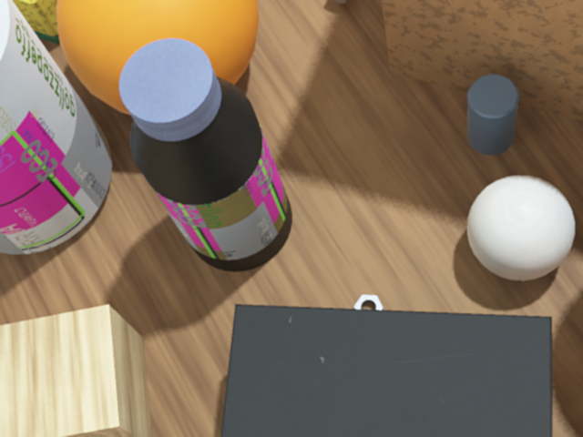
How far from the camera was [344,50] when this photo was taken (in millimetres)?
461

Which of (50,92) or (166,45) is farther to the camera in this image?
(50,92)

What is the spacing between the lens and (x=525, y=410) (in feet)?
1.118

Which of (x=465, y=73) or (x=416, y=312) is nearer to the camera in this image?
(x=416, y=312)

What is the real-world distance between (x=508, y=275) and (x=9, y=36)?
0.197 metres

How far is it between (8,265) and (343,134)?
0.153m

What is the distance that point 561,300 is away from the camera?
40.5cm

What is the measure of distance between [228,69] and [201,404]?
133 mm

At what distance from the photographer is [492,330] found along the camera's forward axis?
0.352m

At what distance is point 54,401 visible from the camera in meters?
0.373

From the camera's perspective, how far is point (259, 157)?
1.201 ft

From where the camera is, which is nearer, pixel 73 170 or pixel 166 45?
pixel 166 45

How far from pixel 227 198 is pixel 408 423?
9.8 centimetres

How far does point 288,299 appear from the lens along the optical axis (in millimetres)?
422

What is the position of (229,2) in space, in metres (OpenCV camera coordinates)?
(-0.024, -0.084, 0.408)

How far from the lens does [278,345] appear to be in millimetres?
361

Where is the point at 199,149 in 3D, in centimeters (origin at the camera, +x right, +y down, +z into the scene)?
(-3.0, -2.2, 34.1)
